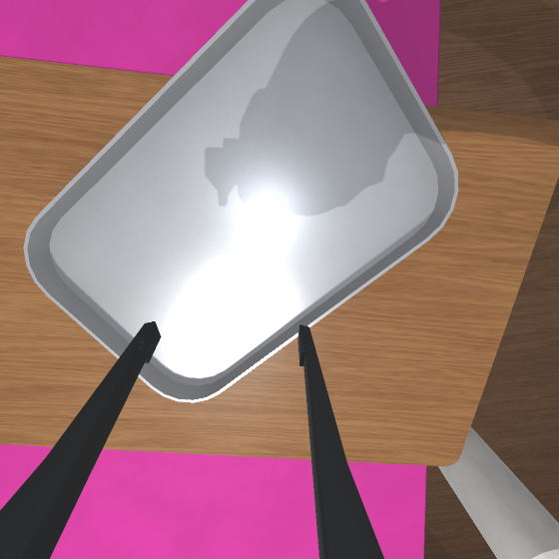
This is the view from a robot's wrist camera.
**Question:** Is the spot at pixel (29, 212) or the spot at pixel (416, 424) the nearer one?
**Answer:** the spot at pixel (29, 212)

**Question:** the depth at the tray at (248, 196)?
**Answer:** 0.194 meters

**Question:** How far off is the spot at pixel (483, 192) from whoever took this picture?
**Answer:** 0.200 meters

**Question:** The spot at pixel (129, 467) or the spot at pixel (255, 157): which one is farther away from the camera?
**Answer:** the spot at pixel (129, 467)

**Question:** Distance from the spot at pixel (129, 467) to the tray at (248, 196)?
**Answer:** 0.303 meters

